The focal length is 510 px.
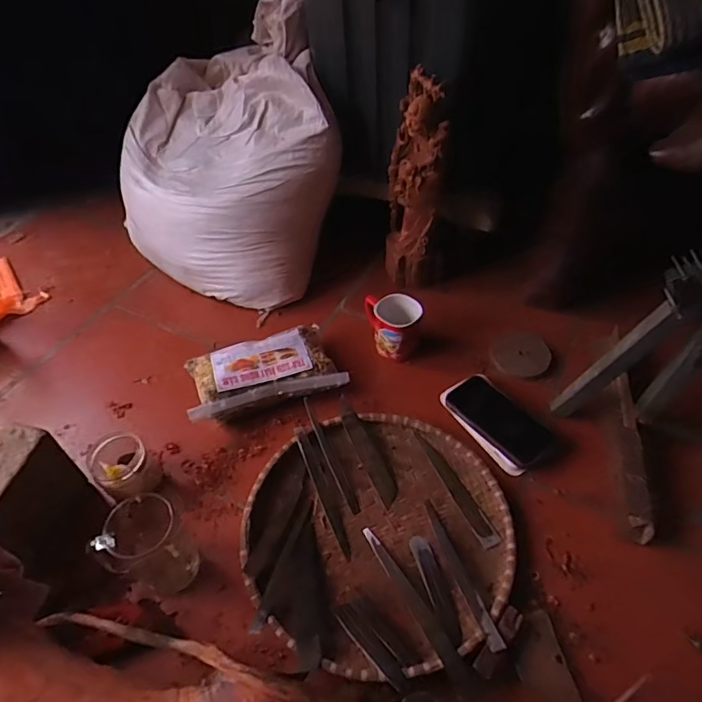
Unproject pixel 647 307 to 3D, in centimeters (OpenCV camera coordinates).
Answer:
(43.0, -6.4, 73.8)

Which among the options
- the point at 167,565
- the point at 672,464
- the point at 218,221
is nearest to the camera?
the point at 167,565

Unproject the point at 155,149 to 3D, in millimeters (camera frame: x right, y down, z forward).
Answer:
(-368, -380, 959)

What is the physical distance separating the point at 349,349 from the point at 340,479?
10.14 inches

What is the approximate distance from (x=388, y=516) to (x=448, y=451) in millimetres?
130

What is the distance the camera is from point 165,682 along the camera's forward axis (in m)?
0.453

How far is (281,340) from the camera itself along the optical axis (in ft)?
2.691

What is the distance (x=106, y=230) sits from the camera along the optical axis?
45.64 inches

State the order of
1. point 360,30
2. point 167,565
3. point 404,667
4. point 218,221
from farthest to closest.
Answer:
point 218,221, point 360,30, point 167,565, point 404,667

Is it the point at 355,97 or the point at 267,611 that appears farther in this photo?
the point at 355,97

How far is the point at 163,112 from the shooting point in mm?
981

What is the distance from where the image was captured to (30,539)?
0.621 meters

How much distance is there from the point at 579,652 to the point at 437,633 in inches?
6.34

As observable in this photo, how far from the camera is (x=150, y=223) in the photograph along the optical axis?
0.933 m

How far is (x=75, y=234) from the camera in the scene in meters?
1.155

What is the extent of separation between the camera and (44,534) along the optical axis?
0.635 m

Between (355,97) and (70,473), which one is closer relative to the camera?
(70,473)

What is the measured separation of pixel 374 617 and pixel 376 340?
0.429m

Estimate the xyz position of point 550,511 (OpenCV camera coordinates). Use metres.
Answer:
(0.265, 0.214, 0.679)

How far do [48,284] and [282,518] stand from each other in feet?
2.390

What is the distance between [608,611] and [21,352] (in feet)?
3.258

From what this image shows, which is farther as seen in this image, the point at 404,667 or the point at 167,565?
the point at 167,565

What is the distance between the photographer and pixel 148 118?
38.50 inches
